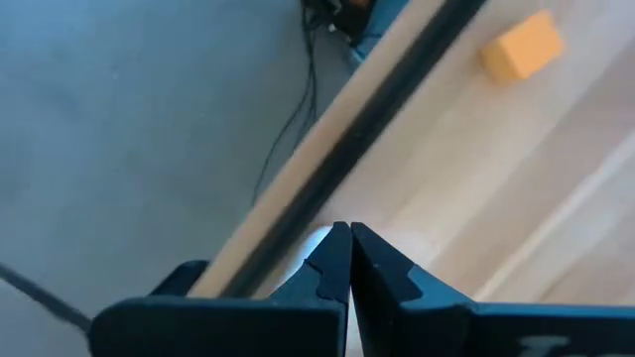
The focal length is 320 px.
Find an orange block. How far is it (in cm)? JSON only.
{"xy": [521, 47], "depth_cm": 19.7}
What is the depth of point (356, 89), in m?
0.220
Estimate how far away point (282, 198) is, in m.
0.235
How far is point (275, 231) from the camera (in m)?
0.235
